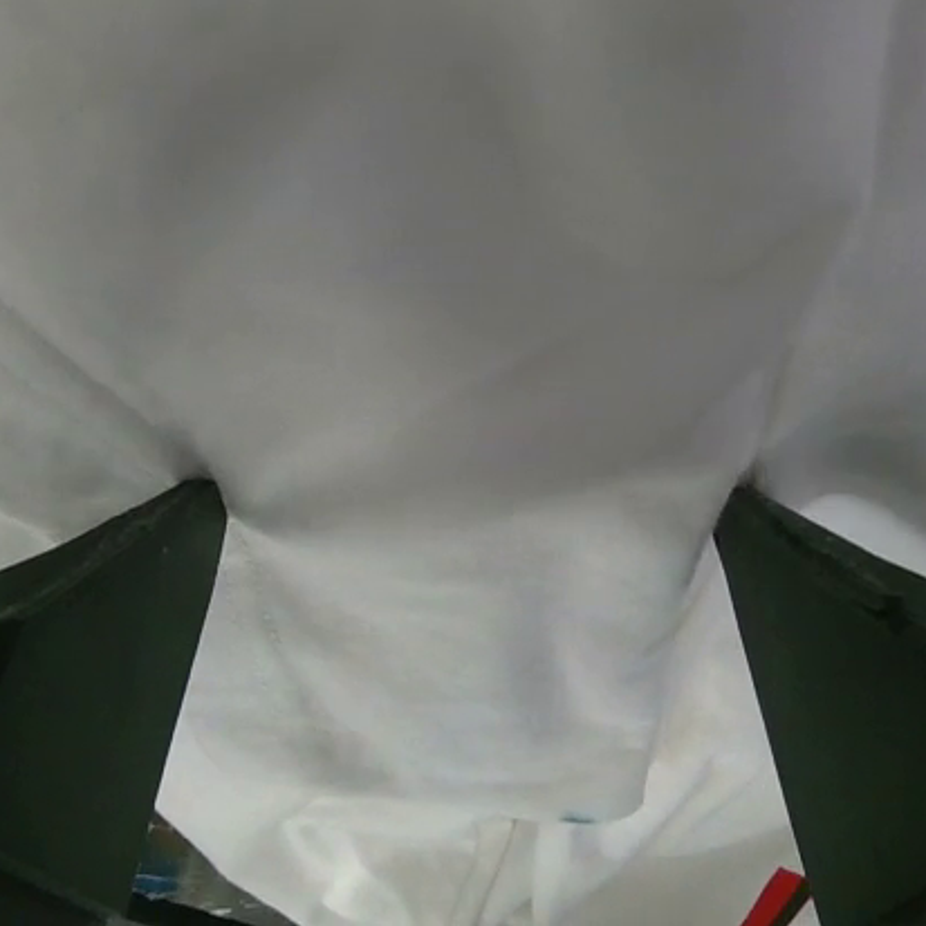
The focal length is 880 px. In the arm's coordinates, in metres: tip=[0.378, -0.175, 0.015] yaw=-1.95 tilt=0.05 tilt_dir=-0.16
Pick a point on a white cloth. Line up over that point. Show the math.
White cloth: pixel (469, 205)
Going straight down, the gripper lands at: (469, 511)
Offset right in the image ≈ 0.000 m
Offset up in the image ≈ 0.060 m
Image right, in the arm's axes = (cos(yaw), sin(yaw)) = (cos(-1.95), sin(-1.95)) = (-0.370, -0.929)
Image up, in the arm's axes = (-sin(yaw), cos(yaw)) = (0.929, -0.370)
Move = offset right × image right + offset up × image up = 0.000 × (-0.370, -0.929) + 0.060 × (0.929, -0.370) = (0.056, -0.022) m
Goal = tip + move = (0.378, -0.175) + (0.056, -0.022) = (0.434, -0.197) m
Length of the move = √(0.056² + (-0.022)²) = 0.060 m
Lined up already (within 0.02 m)? 0.060 ≥ 0.02, so no
